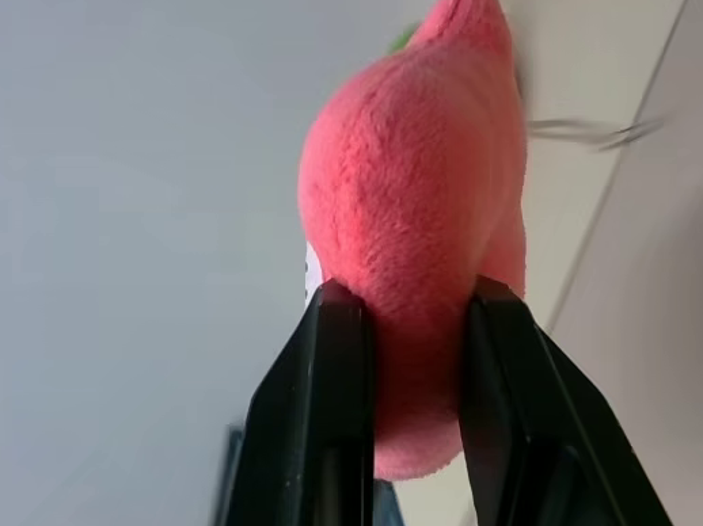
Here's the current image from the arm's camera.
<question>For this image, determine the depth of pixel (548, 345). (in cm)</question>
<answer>approx. 7.1 centimeters</answer>
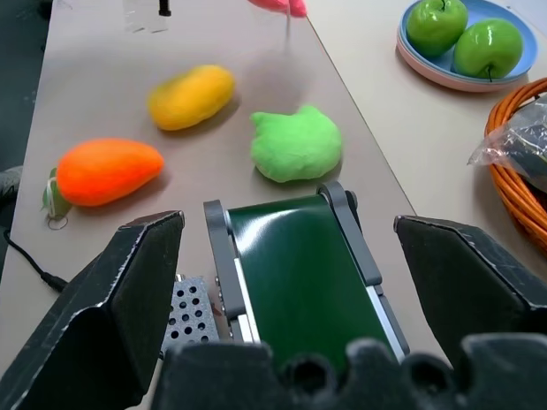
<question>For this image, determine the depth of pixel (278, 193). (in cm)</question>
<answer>approx. 35.0 centimeters</answer>
